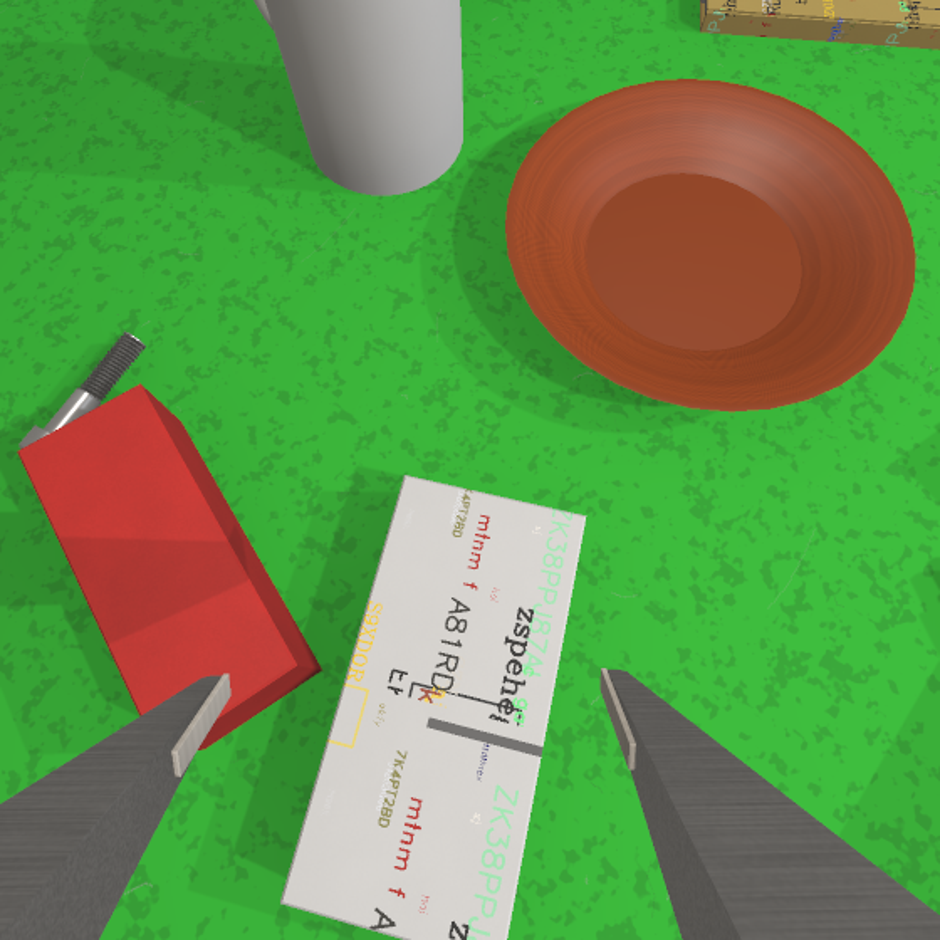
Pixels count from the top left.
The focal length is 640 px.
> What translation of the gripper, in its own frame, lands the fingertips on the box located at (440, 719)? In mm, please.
right: 1 mm, down: 57 mm, forward: 71 mm
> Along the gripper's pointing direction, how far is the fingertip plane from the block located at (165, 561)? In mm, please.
86 mm
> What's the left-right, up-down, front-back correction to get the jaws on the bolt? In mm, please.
left: 134 mm, up: 36 mm, forward: 147 mm
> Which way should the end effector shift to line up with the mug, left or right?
left
